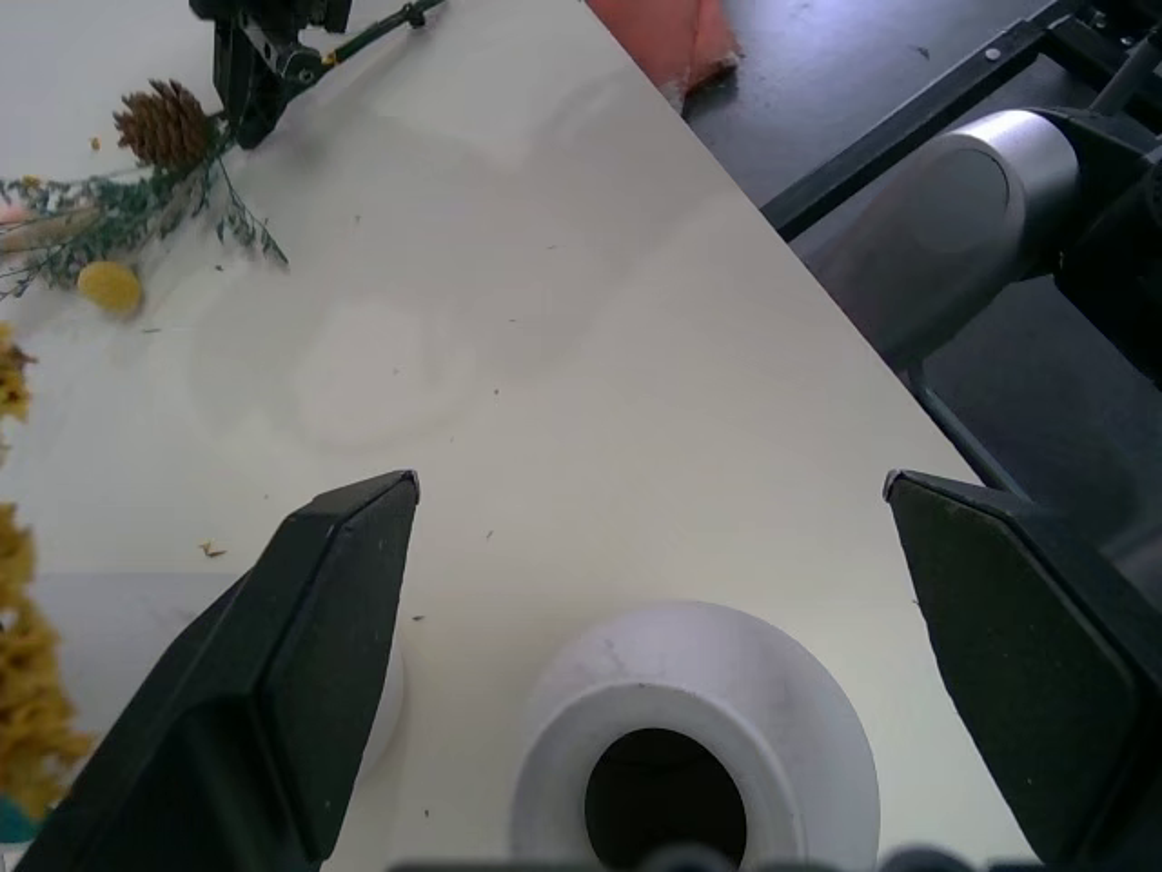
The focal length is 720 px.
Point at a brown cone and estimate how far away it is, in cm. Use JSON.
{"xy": [164, 128], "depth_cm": 33.0}
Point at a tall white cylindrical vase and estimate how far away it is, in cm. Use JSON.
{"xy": [687, 725], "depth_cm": 11.7}
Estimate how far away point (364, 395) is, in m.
0.306
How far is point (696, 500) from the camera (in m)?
0.260
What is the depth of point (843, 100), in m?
1.074
